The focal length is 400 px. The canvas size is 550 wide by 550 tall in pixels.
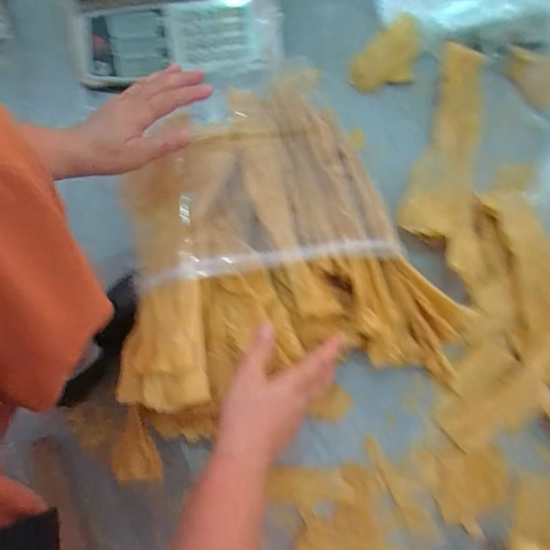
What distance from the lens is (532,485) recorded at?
527 mm

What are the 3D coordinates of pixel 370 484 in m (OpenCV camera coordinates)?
(0.123, 0.271, 0.516)

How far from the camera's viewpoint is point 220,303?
444 mm

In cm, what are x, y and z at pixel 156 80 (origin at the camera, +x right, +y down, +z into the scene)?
(-12.8, -21.0, 43.1)

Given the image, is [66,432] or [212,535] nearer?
[212,535]

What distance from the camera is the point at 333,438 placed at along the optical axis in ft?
1.877

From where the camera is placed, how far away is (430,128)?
639mm

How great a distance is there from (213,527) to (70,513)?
0.378 meters

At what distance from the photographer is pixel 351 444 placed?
57.0 cm

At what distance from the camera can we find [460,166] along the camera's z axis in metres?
0.601

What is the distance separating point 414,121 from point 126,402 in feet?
1.933

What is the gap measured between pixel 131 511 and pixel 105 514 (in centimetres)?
3.4

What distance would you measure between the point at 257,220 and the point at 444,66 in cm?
43.5

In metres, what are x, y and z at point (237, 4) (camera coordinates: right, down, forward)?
(-0.061, -0.434, 0.639)

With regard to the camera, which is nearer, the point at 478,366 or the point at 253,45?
the point at 478,366

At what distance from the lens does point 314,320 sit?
1.483 ft

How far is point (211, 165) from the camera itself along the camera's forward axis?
1.592 ft

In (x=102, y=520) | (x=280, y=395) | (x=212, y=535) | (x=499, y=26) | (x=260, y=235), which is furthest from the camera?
(x=499, y=26)

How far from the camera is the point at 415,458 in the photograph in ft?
1.707

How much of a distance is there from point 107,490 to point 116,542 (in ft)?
0.223

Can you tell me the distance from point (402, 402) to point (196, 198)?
390 mm

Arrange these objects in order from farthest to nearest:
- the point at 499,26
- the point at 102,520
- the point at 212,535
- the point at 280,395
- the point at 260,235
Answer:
the point at 499,26, the point at 102,520, the point at 260,235, the point at 280,395, the point at 212,535

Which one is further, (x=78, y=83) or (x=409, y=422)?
(x=78, y=83)
